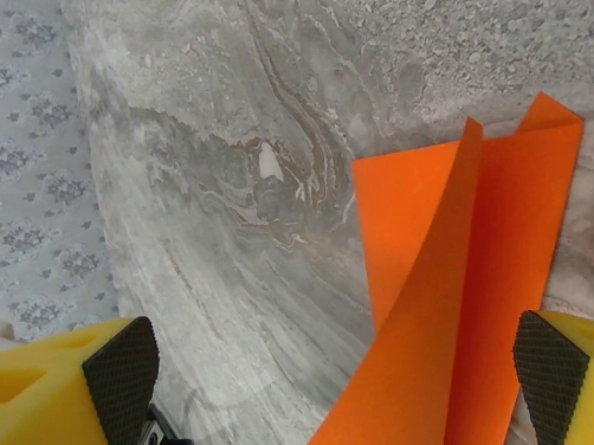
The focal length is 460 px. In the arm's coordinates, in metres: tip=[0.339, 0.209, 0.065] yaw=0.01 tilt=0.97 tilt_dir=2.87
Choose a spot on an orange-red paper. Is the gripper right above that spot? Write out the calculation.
Orange-red paper: at (462, 217)
Where the gripper would land: (479, 274)
Error right in the image ≈ 0.004 m
Error up in the image ≈ 0.020 m
Image right, in the arm's axes = (cos(yaw), sin(yaw)) = (cos(0.01), sin(0.01)) = (1.000, 0.010)
Image up, in the arm's axes = (-sin(yaw), cos(yaw)) = (-0.010, 1.000)
Move = error right × image right + error up × image up = 0.004 × (1.000, 0.010) + 0.020 × (-0.010, 1.000) = (0.004, 0.020) m
New position = tip + move = (0.339, 0.209) + (0.004, 0.020) = (0.343, 0.229) m
Length of the move = √(0.004² + 0.020²) = 0.02040 m
Lined up (within 0.02 m)? 0.02040 ≥ 0.02, so no
